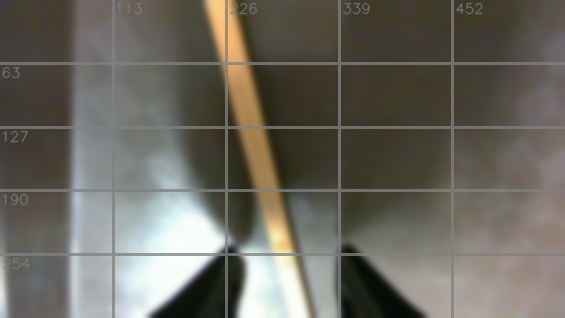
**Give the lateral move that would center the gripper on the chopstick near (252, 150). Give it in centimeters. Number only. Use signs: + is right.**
-0.9

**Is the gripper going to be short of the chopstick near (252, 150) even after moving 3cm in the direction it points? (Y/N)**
N

